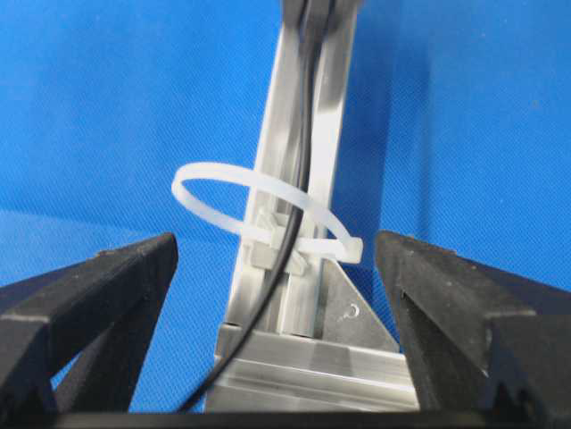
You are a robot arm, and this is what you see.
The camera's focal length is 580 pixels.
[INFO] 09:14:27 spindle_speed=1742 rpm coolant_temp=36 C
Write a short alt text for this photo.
White looped strap on a metal fixture, seen between gripper fingers
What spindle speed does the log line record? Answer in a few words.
1742 rpm
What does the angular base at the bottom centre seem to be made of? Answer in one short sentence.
It seems to be made of metal.
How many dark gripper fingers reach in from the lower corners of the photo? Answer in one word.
Two
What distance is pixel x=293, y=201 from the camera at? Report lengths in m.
0.156 m
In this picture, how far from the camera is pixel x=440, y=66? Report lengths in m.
0.264 m
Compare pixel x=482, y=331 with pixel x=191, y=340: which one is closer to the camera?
Pixel x=482, y=331
